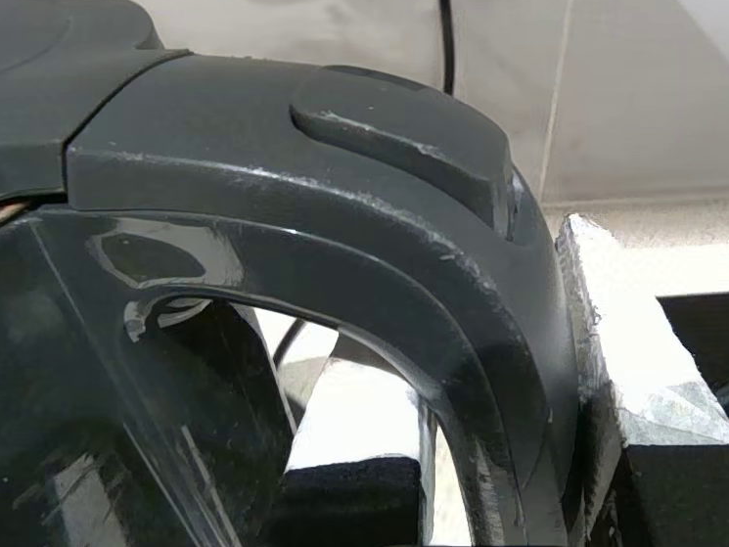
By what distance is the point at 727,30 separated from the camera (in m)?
0.390

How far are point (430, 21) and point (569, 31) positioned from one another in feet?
0.293

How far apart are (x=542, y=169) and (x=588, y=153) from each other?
3.5 cm

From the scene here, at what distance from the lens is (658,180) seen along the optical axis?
47.2 centimetres

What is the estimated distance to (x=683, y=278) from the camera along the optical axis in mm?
485

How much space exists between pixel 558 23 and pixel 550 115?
0.214 feet

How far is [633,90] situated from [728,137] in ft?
0.308

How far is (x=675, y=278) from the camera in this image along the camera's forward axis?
0.486 meters

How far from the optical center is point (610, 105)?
1.398 feet

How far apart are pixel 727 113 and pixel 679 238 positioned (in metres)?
0.108

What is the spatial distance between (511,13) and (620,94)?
10.2cm

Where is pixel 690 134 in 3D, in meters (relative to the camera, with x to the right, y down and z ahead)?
(0.239, -0.102, 0.443)

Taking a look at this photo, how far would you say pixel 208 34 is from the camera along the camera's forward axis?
0.392 metres

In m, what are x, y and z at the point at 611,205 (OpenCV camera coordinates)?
(0.196, -0.053, 0.487)

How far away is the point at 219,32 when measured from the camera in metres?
0.391

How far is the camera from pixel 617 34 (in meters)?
0.392

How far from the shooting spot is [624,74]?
0.411 meters

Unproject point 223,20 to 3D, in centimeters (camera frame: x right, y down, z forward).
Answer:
(-8.2, -14.9, 38.5)
